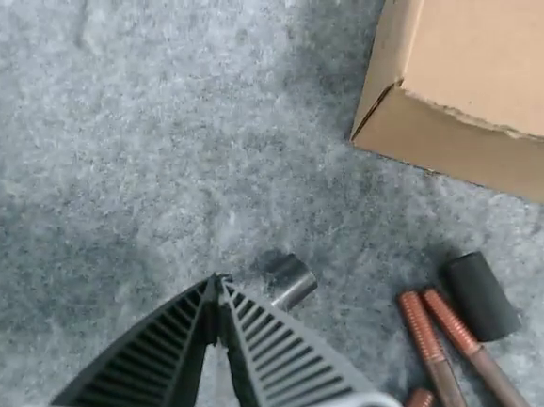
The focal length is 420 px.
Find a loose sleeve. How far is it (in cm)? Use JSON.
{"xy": [291, 280], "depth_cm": 16.0}
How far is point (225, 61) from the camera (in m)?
0.19
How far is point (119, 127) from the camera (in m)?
0.18
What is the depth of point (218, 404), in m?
0.16
